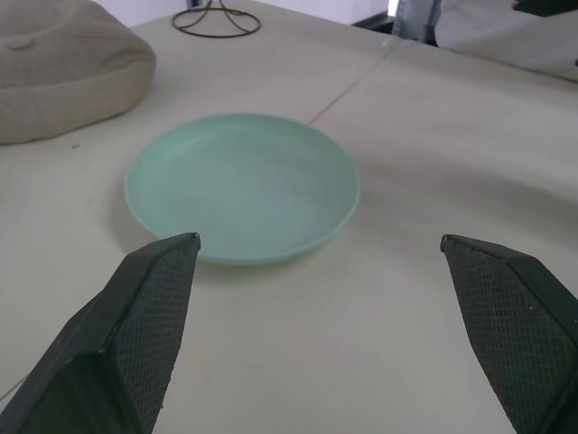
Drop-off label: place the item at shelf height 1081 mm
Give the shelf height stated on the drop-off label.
1081 mm
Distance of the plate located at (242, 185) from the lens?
That's 34.8 centimetres.
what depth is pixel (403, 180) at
Around 37.1 centimetres.
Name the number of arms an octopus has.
An octopus has eight arms.
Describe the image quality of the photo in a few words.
Slightly soft and hazy, somewhat dim
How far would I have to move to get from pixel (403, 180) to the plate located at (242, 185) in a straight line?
Somewhere around 16.5 centimetres.
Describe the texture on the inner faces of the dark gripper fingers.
They have a fine, mesh-like textured surface.
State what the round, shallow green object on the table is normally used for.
Serving or holding food
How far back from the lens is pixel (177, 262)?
I'd say 8.7 centimetres.
